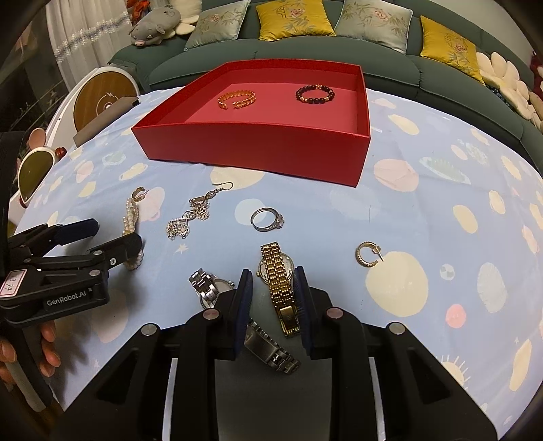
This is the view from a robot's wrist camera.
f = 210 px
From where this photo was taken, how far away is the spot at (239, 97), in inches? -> Depth: 11.6 inches.
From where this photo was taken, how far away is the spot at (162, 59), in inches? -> Depth: 35.3 inches.
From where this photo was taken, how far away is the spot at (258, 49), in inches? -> Depth: 28.1 inches.
